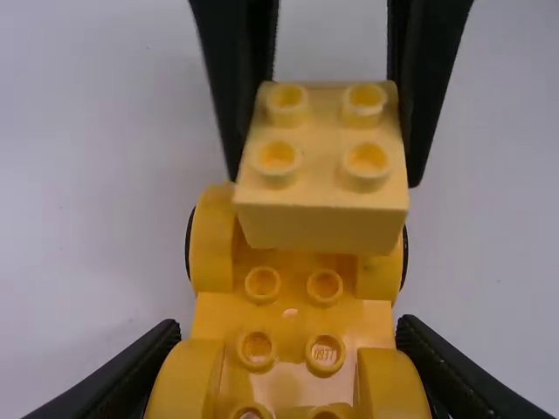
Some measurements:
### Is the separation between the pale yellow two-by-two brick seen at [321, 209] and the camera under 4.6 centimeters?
No

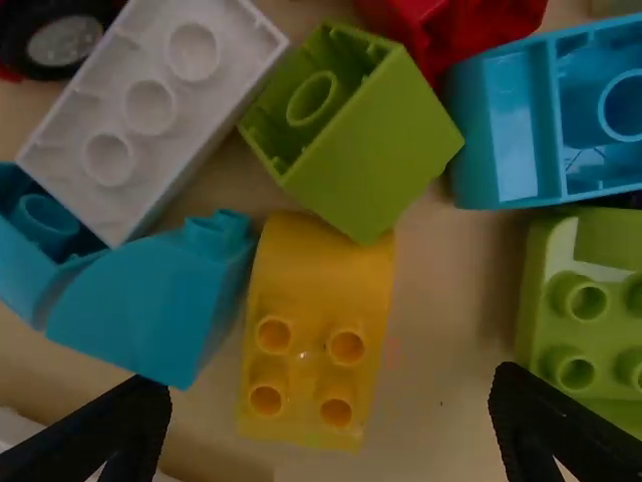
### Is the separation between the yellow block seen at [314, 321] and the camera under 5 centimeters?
No

